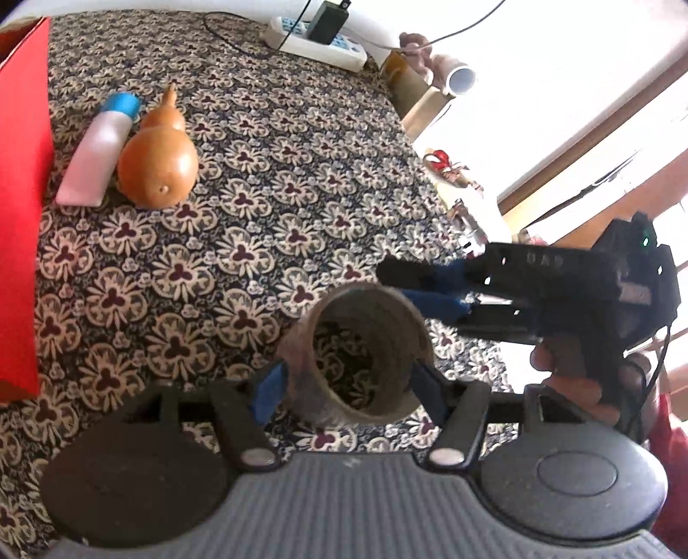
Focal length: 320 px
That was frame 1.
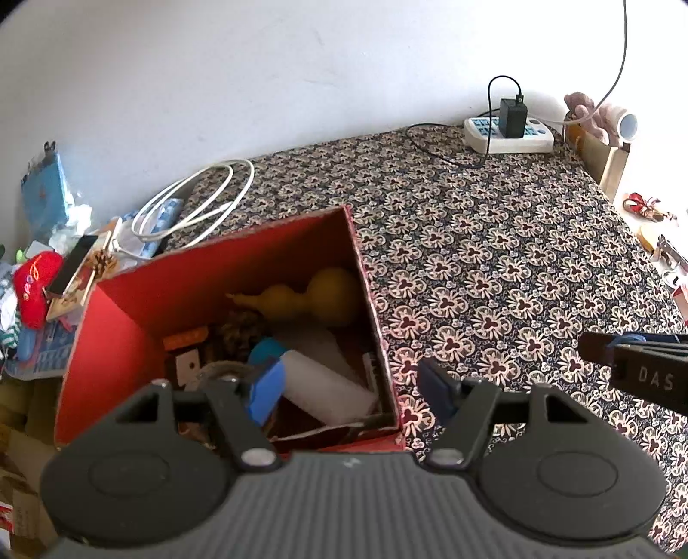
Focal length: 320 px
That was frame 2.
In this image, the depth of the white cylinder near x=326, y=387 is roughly 24.8 cm.
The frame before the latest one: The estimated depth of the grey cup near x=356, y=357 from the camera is 23.1 cm.
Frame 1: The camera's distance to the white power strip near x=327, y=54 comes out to 40.1 cm.
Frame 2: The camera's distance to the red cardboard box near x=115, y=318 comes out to 29.7 cm.
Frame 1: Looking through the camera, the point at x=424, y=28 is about 49.1 cm away.
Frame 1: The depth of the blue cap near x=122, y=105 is 18.6 cm.
